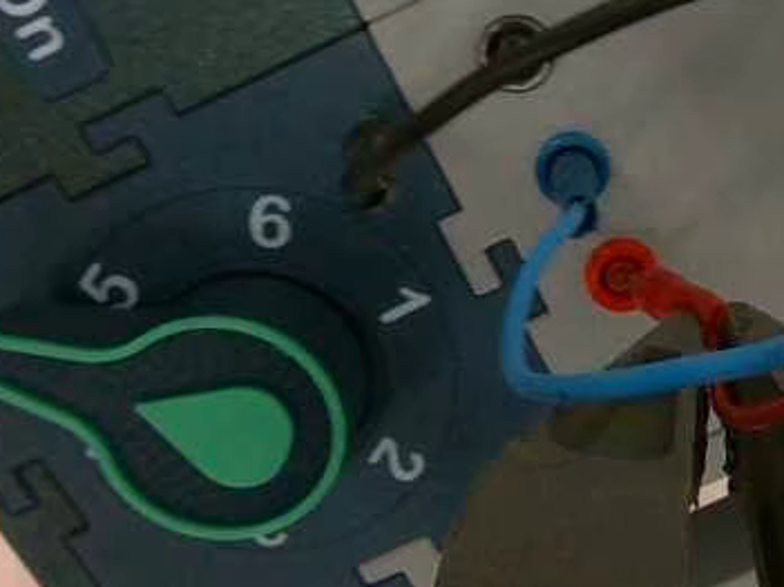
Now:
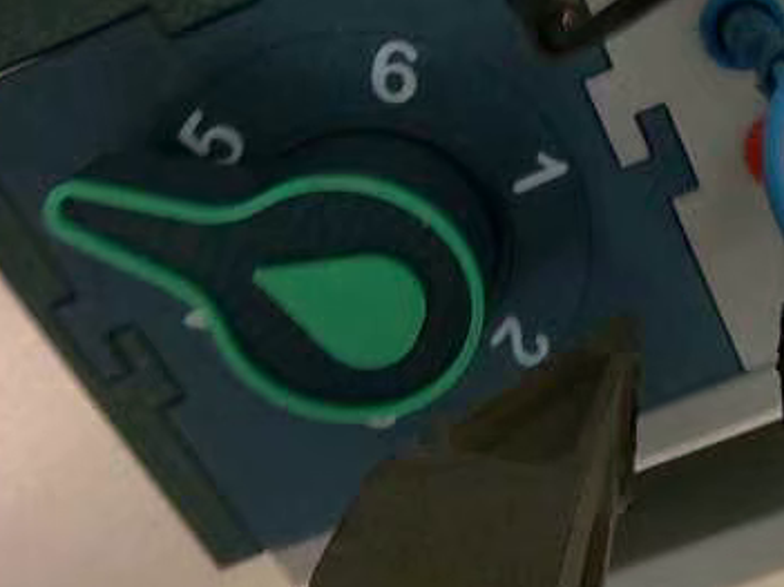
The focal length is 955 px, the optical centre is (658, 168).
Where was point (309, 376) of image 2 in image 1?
[189, 499]
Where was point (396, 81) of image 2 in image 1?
[272, 229]
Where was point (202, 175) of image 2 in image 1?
[90, 320]
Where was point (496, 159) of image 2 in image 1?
[364, 294]
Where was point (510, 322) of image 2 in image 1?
[386, 442]
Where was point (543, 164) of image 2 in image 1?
[406, 296]
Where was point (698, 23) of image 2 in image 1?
[533, 167]
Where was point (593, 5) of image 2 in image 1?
[440, 156]
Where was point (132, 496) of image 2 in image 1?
out of view
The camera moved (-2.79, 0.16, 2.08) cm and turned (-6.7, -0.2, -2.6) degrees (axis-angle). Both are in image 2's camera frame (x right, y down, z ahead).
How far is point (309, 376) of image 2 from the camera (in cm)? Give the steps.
In image 1: (189, 499)
Lens distortion: small
With the camera's turn undone = (189, 499) rotated by (6.7, 0.2, 2.6) degrees = (196, 357)
Parallax in x = 196 - 309 = -113 px
Pixels from centre = 196 - 658 = -462 px
Depth = (focal length * move right - pixels from centre * move ahead) / parallax = (955 * (-2.79) - (-462) * 2.08) / (-113) = (-2664.45 - (-960.96)) / (-113) = -1703.49 / (-113) = 15.1 cm
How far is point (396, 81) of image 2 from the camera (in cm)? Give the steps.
In image 1: (272, 229)
Lens distortion: small
With the camera's turn undone = (272, 229) rotated by (6.7, 0.2, 2.6) degrees = (276, 100)
Parallax in x = 276 - 396 = -120 px
Pixels from centre = 276 - 658 = -382 px
Depth = (focal length * move right - pixels from centre * move ahead) / parallax = (955 * (-2.79) - (-382) * 2.08) / (-120) = (-2664.45 - (-794.56)) / (-120) = -1869.89 / (-120) = 15.6 cm
